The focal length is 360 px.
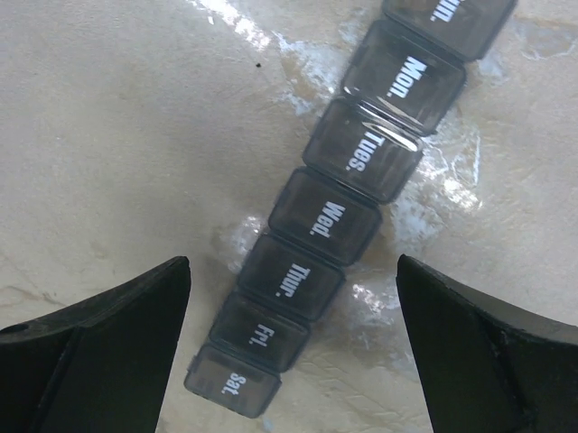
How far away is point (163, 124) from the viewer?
5.98 inches

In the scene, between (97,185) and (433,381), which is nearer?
(433,381)

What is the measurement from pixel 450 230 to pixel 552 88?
6.9cm

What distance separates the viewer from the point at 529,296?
165 millimetres

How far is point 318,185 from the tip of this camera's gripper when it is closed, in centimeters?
3.7

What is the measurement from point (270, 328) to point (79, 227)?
0.335ft

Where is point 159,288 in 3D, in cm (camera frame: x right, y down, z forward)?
(-4.4, 2.1, 11.5)

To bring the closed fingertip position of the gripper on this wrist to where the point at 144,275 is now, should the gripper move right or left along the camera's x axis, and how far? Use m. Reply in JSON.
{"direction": "left", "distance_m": 0.049}

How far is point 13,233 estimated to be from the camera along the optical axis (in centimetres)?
16.8

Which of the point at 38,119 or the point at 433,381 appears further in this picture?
the point at 38,119

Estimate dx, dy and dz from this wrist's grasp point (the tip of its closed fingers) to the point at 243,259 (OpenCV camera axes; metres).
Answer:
(-0.023, 0.000, 0.017)

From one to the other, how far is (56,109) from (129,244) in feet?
0.218

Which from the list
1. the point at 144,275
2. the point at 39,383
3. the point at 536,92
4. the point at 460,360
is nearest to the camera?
the point at 39,383

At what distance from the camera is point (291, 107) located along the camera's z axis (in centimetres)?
14.8

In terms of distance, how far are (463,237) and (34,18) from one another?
20.4 cm

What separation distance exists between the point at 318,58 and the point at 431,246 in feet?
0.312

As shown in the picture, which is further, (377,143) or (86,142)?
(86,142)

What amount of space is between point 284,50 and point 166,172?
0.072 metres

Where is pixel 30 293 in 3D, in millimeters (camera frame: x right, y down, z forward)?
(-133, 36, 176)

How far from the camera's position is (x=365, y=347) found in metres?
0.175

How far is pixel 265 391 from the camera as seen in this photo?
0.516ft

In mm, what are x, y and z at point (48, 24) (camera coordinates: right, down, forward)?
(-101, -81, 144)

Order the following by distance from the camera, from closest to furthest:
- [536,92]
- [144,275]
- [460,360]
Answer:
[460,360]
[144,275]
[536,92]

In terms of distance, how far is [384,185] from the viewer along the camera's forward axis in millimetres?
132

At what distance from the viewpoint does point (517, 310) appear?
0.298 feet

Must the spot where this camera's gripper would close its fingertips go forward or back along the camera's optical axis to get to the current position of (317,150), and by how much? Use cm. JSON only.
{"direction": "back", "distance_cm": 2.0}

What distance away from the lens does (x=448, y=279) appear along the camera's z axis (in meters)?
0.117
